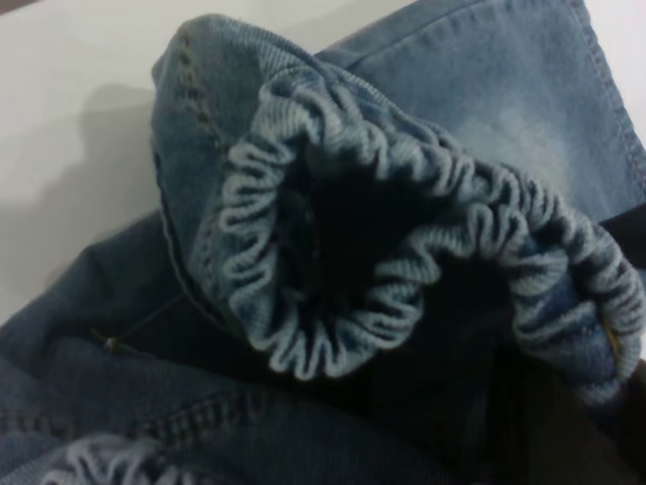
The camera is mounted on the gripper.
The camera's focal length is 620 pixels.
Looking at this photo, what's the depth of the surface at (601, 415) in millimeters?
105mm
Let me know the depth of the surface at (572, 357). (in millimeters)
105mm
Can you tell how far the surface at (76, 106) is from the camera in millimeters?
264mm
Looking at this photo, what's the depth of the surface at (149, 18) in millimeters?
285mm
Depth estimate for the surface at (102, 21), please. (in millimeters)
274mm
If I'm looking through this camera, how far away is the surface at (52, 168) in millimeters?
256mm
